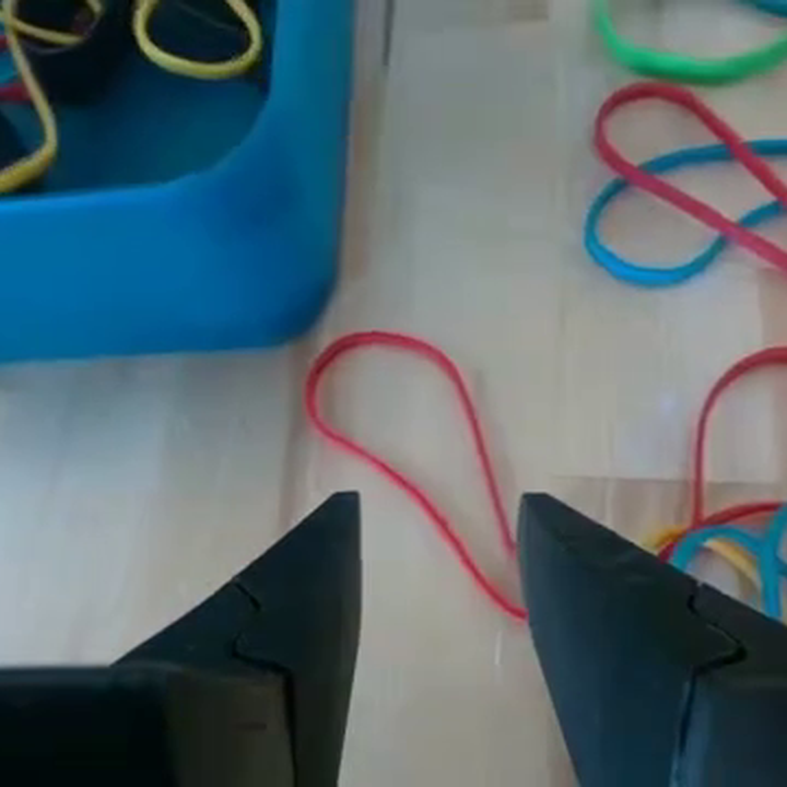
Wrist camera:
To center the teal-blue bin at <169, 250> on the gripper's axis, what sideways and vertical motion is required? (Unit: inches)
1.8 left; 1.5 up
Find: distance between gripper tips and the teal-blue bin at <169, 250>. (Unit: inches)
2.5
